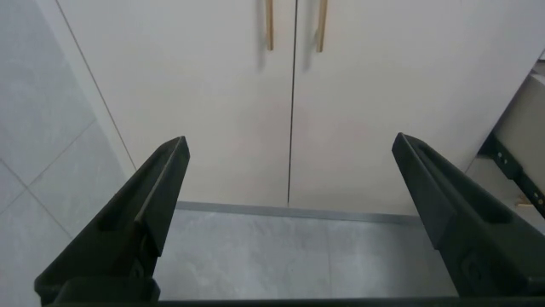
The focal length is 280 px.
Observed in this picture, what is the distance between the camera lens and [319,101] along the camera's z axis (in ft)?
1.617

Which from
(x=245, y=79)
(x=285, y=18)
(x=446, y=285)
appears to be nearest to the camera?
(x=285, y=18)

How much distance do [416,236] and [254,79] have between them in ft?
2.070

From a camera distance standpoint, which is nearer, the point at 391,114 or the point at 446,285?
the point at 391,114

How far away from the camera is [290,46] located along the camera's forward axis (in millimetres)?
431

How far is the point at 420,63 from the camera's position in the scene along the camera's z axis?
43.3 cm

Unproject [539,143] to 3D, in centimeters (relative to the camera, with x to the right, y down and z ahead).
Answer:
(41.6, -1.9, 42.4)

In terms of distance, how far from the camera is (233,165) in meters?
0.622

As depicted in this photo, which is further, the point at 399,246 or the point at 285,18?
the point at 399,246

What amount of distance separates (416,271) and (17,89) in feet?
2.949

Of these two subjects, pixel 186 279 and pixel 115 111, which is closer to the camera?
pixel 115 111

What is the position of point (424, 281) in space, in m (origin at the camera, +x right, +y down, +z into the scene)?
(0.381, 0.312, 0.680)

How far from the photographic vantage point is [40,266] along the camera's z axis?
49.1 centimetres

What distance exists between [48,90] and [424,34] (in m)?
0.611

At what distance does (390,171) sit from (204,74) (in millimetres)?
430

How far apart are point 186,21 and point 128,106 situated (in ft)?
0.713

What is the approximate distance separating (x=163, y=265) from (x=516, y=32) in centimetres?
84.8

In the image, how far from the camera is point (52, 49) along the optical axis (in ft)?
1.514

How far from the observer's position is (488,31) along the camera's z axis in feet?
1.293

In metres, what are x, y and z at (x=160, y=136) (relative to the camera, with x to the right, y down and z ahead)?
(-0.234, -0.041, 0.585)

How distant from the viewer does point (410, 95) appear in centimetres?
47.4

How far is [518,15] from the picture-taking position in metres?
0.379

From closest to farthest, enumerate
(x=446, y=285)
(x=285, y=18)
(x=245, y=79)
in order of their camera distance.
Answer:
1. (x=285, y=18)
2. (x=245, y=79)
3. (x=446, y=285)
